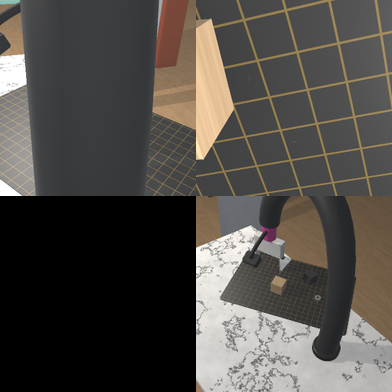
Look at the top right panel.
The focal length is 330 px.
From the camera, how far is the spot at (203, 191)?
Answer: About 0.196 m from the camera.
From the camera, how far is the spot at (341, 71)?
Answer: About 0.155 m from the camera.
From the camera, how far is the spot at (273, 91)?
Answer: About 0.163 m from the camera.
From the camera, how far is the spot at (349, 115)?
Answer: About 0.164 m from the camera.
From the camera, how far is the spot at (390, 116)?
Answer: About 0.162 m from the camera.
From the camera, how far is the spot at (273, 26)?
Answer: About 0.150 m from the camera.
